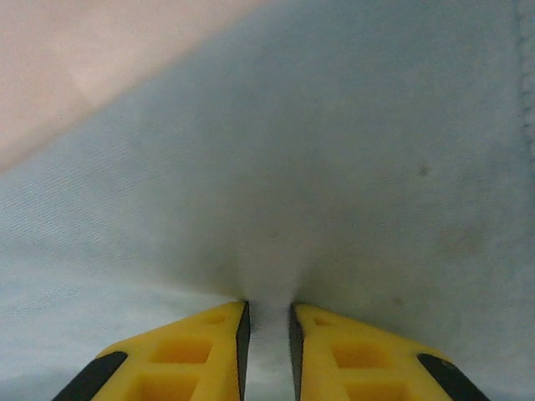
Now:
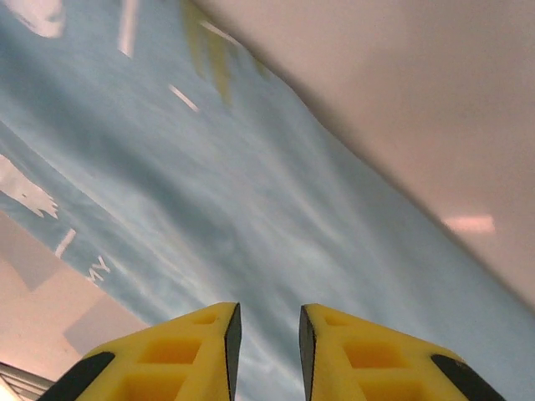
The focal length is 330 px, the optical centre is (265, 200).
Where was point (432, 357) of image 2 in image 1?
on the gripper
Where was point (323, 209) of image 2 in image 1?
hidden
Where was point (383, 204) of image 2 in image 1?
hidden
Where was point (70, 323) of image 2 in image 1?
out of view
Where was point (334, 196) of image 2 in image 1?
hidden
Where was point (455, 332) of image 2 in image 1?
out of view
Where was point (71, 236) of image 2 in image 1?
out of view
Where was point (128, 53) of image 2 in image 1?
out of view
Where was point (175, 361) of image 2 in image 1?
on the gripper
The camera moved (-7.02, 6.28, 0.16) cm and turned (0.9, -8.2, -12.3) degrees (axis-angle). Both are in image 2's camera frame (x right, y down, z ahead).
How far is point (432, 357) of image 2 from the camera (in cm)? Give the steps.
In image 1: it moves with the camera, so can't triangulate
Depth by eye: about 6.2 cm
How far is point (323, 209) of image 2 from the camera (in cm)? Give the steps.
In image 1: hidden, so can't triangulate
Depth by eye: about 13.9 cm
